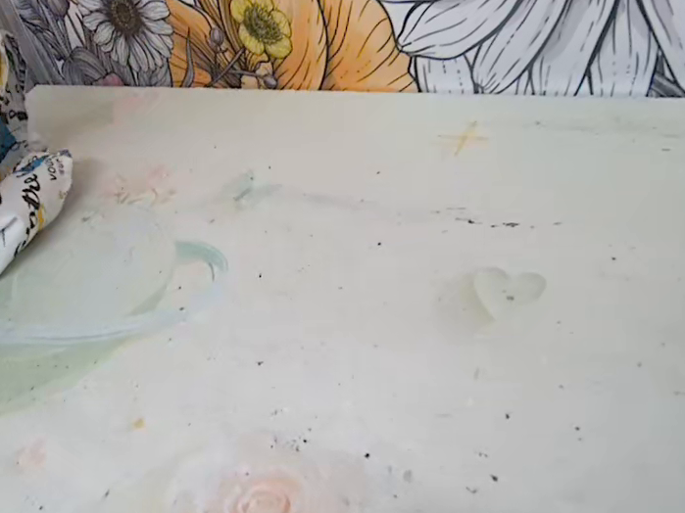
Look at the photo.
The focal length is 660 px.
**Figure out the depth difference between the spot at pixel (164, 80) and the closer spot at pixel (546, 426)
Answer in inches. Answer in a sentence.**
The depth of the spot at pixel (164, 80) exceeds that of the spot at pixel (546, 426) by 15.3 in.

**Figure out the depth difference between the spot at pixel (419, 143) and the closer spot at pixel (575, 286)
Answer in inches. Answer in a sentence.**
The depth of the spot at pixel (419, 143) exceeds that of the spot at pixel (575, 286) by 4.6 in.

**Figure out the depth difference between the spot at pixel (307, 99) and the closer spot at pixel (49, 251)
Answer in inches. Answer in a sentence.**
The depth of the spot at pixel (307, 99) exceeds that of the spot at pixel (49, 251) by 3.1 in.

**The spot at pixel (427, 159) is less than 10 in from camera, true? Reply YES or NO.**
NO

**Measure how far the spot at pixel (546, 426) and the spot at pixel (419, 143) are from each other. Answer in inches. Answer in a sentence.**
The distance separating the spot at pixel (546, 426) and the spot at pixel (419, 143) is roughly 8.6 in.

**How much distance lies between the spot at pixel (575, 286) and the spot at pixel (307, 99), point to point? Answer in inches. Answer in a sentence.**
In the real scene, the spot at pixel (575, 286) and the spot at pixel (307, 99) are separated by 10.9 in, point to point.

